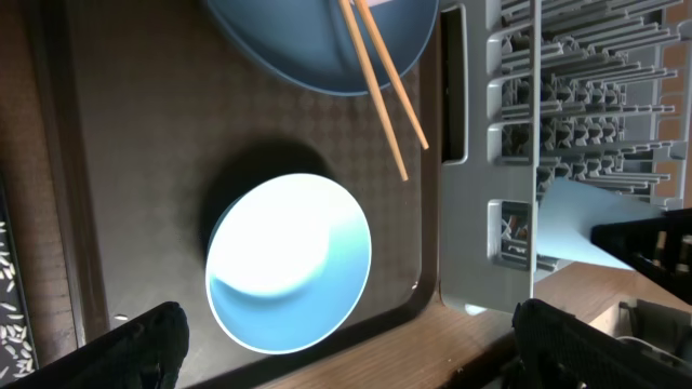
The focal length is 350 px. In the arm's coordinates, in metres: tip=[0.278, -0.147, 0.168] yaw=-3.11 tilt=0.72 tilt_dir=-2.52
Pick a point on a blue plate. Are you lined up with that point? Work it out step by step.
Blue plate: pixel (289, 32)
Spot straight below the gripper: (212, 238)
Offset right in the picture ≈ 0.068 m
Offset up in the picture ≈ 0.141 m
Picture right, in the arm's axes = (cos(yaw), sin(yaw)) = (cos(-3.11), sin(-3.11)) = (-1.000, -0.032)
Picture up, in the arm's axes = (-sin(yaw), cos(yaw)) = (0.032, -1.000)
Move = offset right · picture right + offset up · picture up = 0.068 · (-1.000, -0.032) + 0.141 · (0.032, -1.000) = (-0.063, -0.143) m
New position = tip + move = (0.278, -0.147) + (-0.063, -0.143) = (0.215, -0.290) m
Distance to move = √((-0.063)² + (-0.143)²) = 0.156 m
Lined up (within 0.02 m)? 0.156 ≥ 0.02, so no
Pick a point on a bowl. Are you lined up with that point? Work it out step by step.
Bowl: pixel (289, 253)
Spot straight below the gripper: (212, 238)
Offset right in the picture ≈ 0.069 m
Offset up in the picture ≈ -0.026 m
Picture right, in the arm's axes = (cos(yaw), sin(yaw)) = (cos(-3.11), sin(-3.11)) = (-1.000, -0.032)
Picture up, in the arm's axes = (-sin(yaw), cos(yaw)) = (0.032, -1.000)
Move = offset right · picture right + offset up · picture up = 0.069 · (-1.000, -0.032) + (-0.026) · (0.032, -1.000) = (-0.070, 0.024) m
New position = tip + move = (0.278, -0.147) + (-0.070, 0.024) = (0.208, -0.123) m
Distance to move = √((-0.070)² + 0.024²) = 0.074 m
Lined up (within 0.02 m)? 0.074 ≥ 0.02, so no
